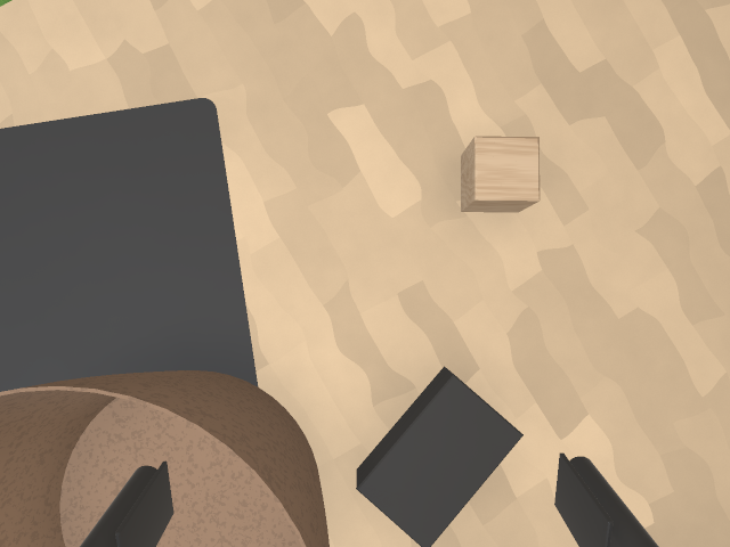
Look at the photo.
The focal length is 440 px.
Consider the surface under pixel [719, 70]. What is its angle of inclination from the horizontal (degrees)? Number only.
0
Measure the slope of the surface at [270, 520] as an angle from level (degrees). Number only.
0
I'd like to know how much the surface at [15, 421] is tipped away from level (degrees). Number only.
83
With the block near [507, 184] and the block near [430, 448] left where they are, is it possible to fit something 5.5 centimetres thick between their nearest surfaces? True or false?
True.
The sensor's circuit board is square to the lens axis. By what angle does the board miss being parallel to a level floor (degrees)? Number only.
3
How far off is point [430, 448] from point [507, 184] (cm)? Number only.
16.9
